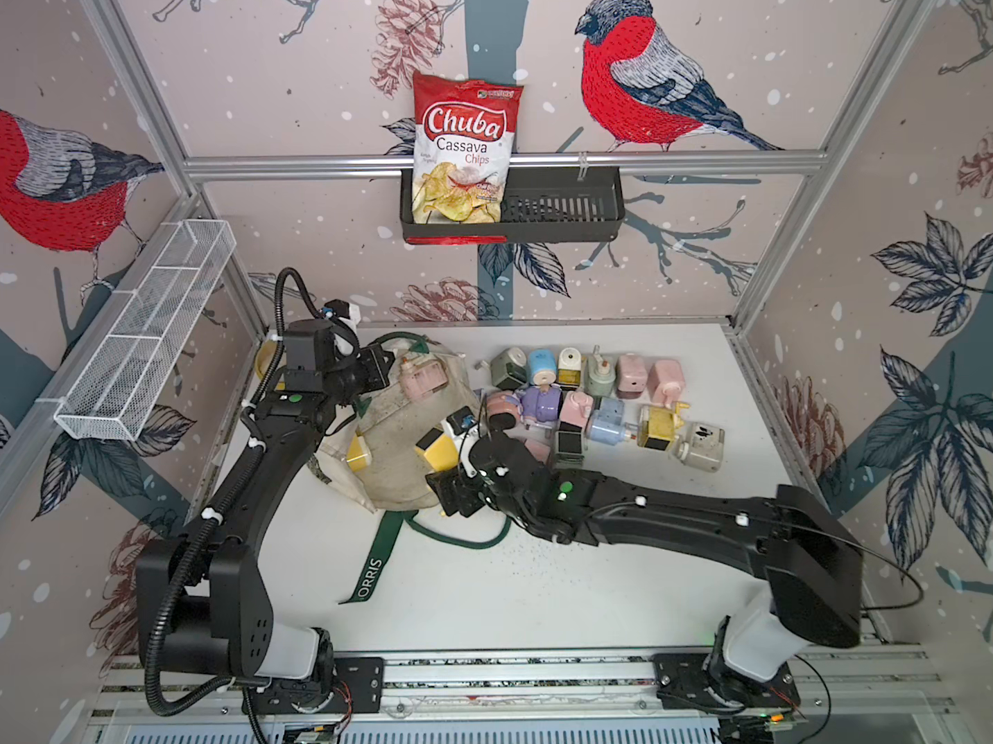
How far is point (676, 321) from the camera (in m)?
1.268
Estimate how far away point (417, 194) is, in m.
0.905
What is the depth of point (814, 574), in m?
0.439
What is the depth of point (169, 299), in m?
0.849
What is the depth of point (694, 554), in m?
0.504
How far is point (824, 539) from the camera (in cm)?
46.3
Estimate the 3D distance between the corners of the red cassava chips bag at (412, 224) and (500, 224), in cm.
15.8
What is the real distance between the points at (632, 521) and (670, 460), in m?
0.511
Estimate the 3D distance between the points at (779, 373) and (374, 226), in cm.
95.3
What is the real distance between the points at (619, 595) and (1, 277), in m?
0.976
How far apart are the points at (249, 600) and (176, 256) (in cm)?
69.3
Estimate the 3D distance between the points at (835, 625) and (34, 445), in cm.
86.9
